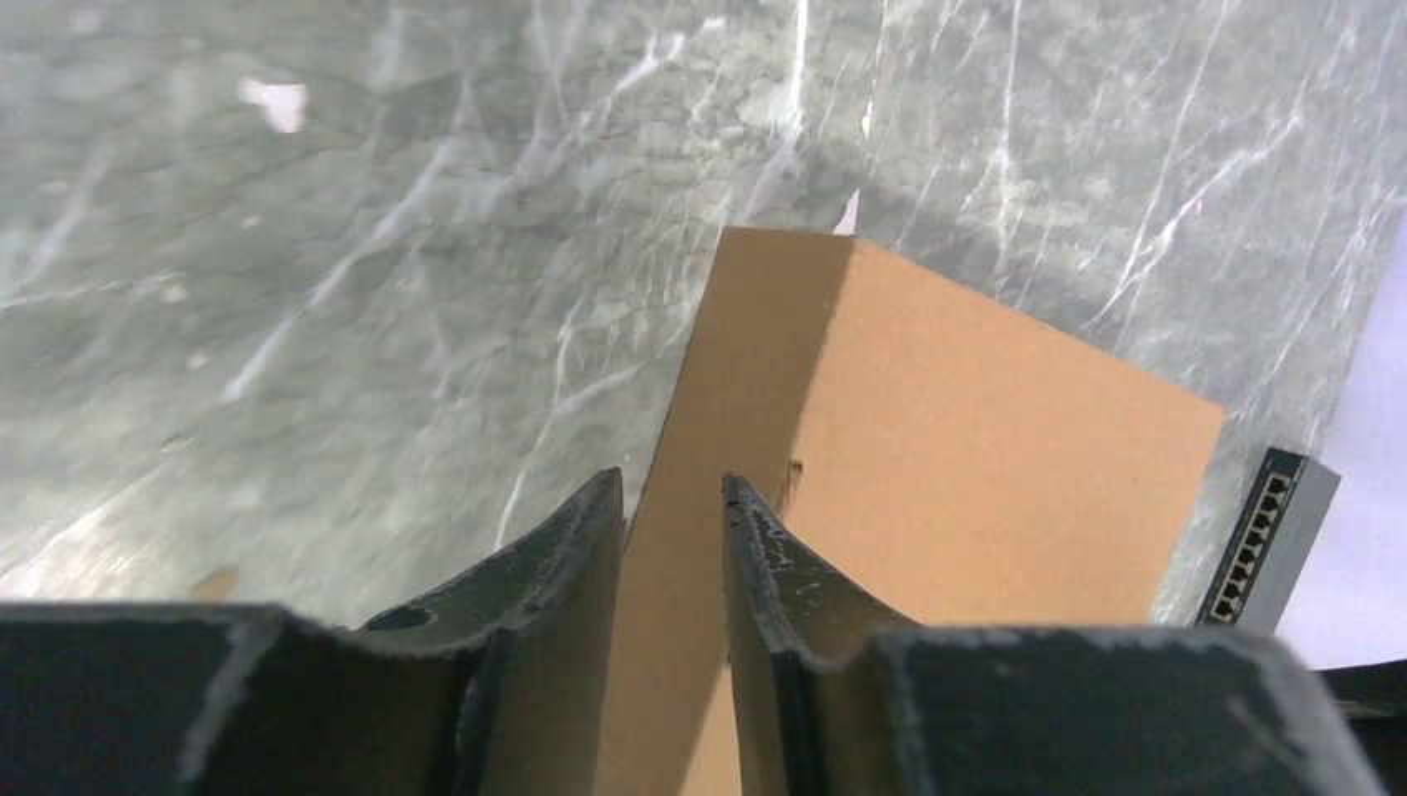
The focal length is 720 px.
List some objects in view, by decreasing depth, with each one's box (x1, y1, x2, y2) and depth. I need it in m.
- black power strip: [1196, 448, 1341, 633]; 0.534 m
- brown cardboard box: [596, 229, 1223, 796]; 0.226 m

